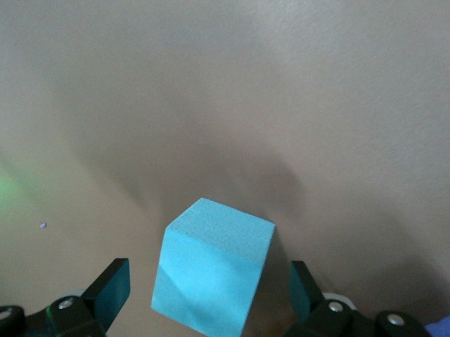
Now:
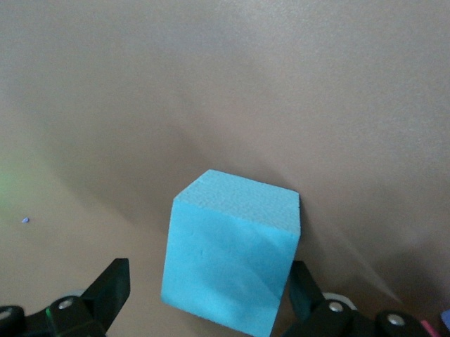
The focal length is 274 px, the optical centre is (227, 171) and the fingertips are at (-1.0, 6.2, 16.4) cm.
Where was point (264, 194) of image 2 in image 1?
[244, 225]
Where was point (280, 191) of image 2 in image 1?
[259, 222]
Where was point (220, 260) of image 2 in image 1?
[199, 280]
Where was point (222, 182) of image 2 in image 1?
[210, 211]
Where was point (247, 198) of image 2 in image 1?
[228, 229]
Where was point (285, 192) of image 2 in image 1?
[263, 223]
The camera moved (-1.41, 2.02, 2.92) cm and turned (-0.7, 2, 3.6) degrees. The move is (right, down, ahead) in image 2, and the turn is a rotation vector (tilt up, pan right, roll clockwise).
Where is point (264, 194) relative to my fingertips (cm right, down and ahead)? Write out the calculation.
Match in image 1: (244, 225)
Lens distortion: small
Corrected for the turn = (244, 225) rotated by (0.7, -2, -3.6) degrees = (238, 221)
Parallax in y = 221 - 194 = 27 px
Pixels from centre = 221 - 171 = 50 px
Depth = (focal length · move down - pixels from centre · move ahead) / parallax = (274 · 2.02 - 50 · 2.92) / 27 = (553.48 - 146) / 27 = 407.48 / 27 = 15.1 cm
Right of the camera = (x - centre x) · depth / focal length = (264 - 227) · 15.1 / 274 = 2.0 cm
Down from the camera = (y - centre y) · depth / focal length = (194 - 171) · 15.1 / 274 = 1.3 cm
From the fingertips = (right, down, depth) - fingertips = (2.0, 1.3, 15.1) - (-1.0, 6.2, 16.4) = (3.0, -4.9, -1.3) cm
Between the fingers? no
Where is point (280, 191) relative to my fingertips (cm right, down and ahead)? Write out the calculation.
Match in image 1: (259, 222)
Lens distortion: small
Corrected for the turn = (259, 222) rotated by (0.7, -2, -3.6) degrees = (252, 217)
Parallax in x = 252 - 280 = -28 px
Pixels from centre = 252 - 227 = 25 px
Depth = (focal length · move right - pixels from centre · move ahead) / parallax = (274 · (-1.41) - 25 · 2.92) / (-28) = (-386.34 - 73) / (-28) = -459.34 / (-28) = 16.4 cm
Right of the camera = (x - centre x) · depth / focal length = (280 - 227) · 16.4 / 274 = 3.2 cm
Down from the camera = (y - centre y) · depth / focal length = (191 - 171) · 16.4 / 274 = 1.2 cm
From the fingertips = (right, down, depth) - fingertips = (3.2, 1.2, 16.4) - (-1.0, 6.2, 16.4) = (4.2, -5.0, 0.0) cm
Between the fingers? no
